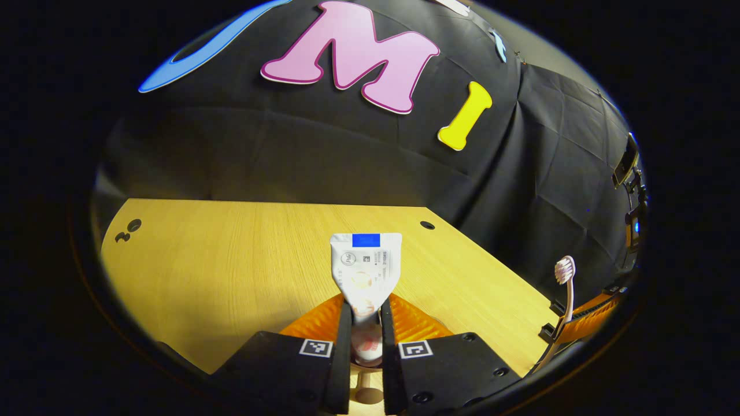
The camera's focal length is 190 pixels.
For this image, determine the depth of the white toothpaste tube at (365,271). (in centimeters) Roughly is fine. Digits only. 12
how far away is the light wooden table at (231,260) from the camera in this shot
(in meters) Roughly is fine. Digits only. 0.22
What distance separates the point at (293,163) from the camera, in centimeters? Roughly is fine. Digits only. 38
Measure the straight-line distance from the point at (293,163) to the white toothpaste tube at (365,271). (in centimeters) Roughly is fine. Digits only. 35
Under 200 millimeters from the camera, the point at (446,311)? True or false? False
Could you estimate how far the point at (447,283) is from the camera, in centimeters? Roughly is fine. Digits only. 34
